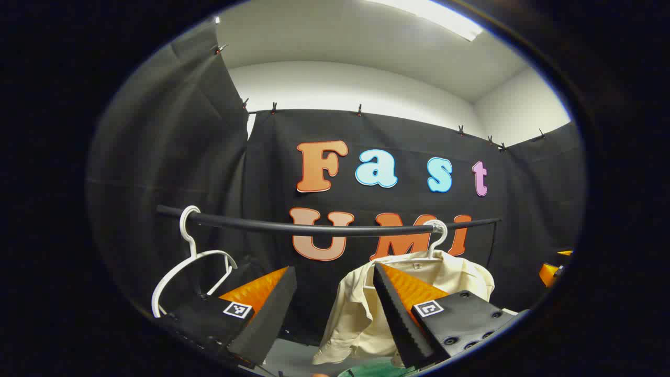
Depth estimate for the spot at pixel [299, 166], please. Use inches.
approx. 37 in

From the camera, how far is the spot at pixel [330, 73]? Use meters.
approx. 1.19 m

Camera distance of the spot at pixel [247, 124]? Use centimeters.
approx. 102 cm

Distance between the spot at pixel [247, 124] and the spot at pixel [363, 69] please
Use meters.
approx. 1.24 m

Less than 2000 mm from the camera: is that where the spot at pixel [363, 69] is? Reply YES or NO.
YES

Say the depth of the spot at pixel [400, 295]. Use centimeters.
approx. 9 cm

